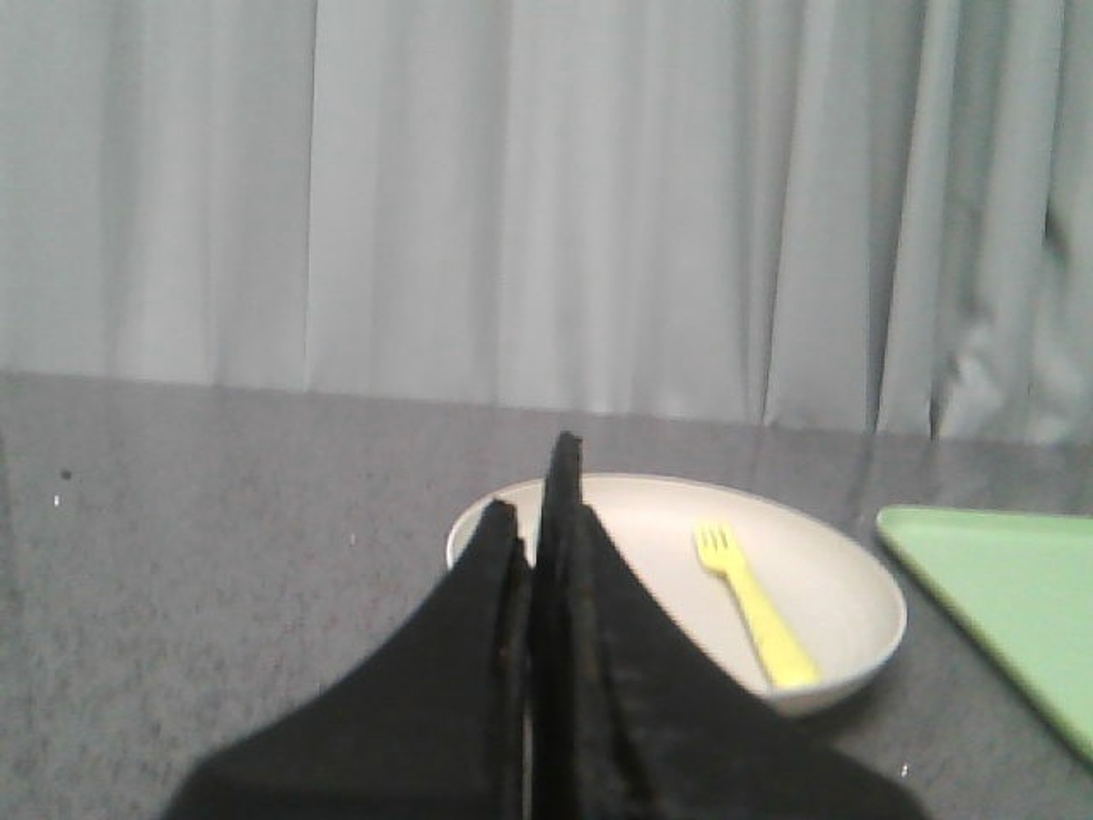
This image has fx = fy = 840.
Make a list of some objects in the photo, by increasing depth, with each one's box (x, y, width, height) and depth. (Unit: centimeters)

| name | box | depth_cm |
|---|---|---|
| yellow fork | [693, 521, 127, 167] | 37.2 |
| white plate | [446, 473, 461, 243] | 42.1 |
| green cutting board | [878, 506, 215, 254] | 49.2 |
| white curtain | [0, 0, 1093, 442] | 75.6 |

